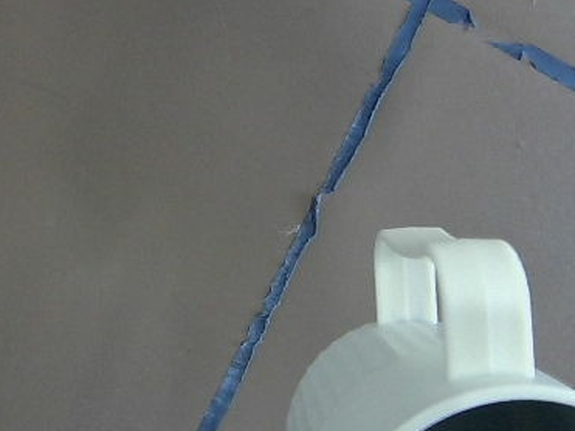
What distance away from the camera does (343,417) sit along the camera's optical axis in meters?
0.156

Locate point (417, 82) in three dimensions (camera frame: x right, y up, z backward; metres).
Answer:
(0.063, 0.064, -0.347)

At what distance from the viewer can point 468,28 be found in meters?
0.345

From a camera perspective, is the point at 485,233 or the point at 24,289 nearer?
the point at 24,289

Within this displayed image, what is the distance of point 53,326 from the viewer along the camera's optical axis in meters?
0.343

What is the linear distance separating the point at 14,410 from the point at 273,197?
0.162 meters

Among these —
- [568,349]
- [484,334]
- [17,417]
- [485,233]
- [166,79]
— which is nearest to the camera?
[484,334]

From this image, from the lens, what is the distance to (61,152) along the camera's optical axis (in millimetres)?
324

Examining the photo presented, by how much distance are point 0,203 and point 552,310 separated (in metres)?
0.286

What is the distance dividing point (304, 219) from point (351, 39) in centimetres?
8.9

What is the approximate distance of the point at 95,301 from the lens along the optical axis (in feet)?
1.129

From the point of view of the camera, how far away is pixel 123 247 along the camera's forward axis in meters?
0.340

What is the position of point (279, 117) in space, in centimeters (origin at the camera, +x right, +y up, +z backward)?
(-0.4, 4.7, -33.8)

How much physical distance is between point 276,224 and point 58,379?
129 millimetres

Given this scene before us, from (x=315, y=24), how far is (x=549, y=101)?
0.415 ft

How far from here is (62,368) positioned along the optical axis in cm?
34.9

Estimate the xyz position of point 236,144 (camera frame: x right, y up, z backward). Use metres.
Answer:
(-0.024, 0.033, -0.338)

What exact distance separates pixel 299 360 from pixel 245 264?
6.0cm

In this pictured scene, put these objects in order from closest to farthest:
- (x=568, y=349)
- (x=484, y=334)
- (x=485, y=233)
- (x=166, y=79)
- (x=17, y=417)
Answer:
(x=484, y=334), (x=166, y=79), (x=17, y=417), (x=485, y=233), (x=568, y=349)

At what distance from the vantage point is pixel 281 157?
0.344 m

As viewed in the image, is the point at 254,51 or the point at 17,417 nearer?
the point at 254,51

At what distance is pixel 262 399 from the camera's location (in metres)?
0.374
